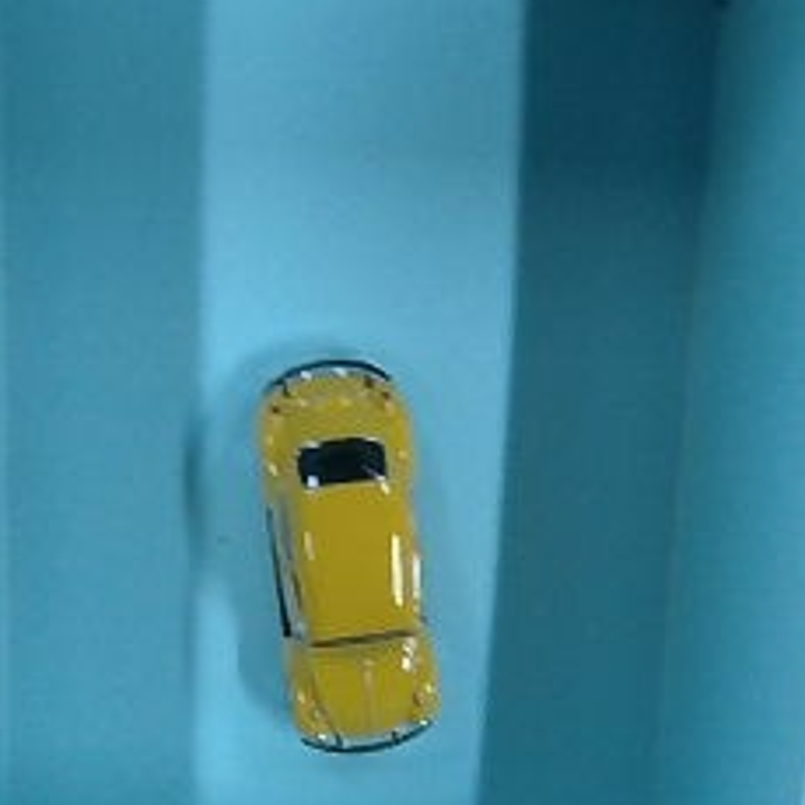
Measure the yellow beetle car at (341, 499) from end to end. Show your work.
Physical size ≈ 12.2 cm
Opposite edges: (327, 361), (367, 747)
Size in the image = √((367 - 327)² + (747 - 361)²) = 388 px
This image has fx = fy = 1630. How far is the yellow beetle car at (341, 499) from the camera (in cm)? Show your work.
Depth = focal length × physical size / size in the image = 1630 × 12.2 / 388 = 51.3 cm
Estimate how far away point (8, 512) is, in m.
0.507
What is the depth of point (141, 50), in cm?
48.2
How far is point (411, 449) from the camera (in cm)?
49.6
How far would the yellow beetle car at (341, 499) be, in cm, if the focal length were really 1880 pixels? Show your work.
Depth = focal length × physical size / size in the image = 1880 × 12.2 / 388 = 59.1 cm
